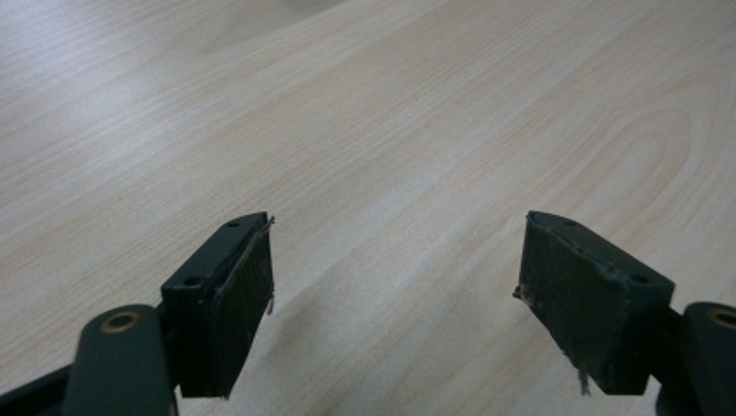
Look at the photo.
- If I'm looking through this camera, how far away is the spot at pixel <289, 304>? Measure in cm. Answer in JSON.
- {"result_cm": 12.0}
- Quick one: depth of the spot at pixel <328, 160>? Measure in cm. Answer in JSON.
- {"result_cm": 15.1}
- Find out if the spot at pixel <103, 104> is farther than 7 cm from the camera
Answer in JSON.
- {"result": true}
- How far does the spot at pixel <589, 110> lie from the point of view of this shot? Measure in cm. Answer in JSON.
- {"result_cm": 16.7}
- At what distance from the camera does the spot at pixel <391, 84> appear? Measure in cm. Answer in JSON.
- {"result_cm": 17.6}
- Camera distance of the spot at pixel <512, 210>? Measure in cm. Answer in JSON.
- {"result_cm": 13.9}
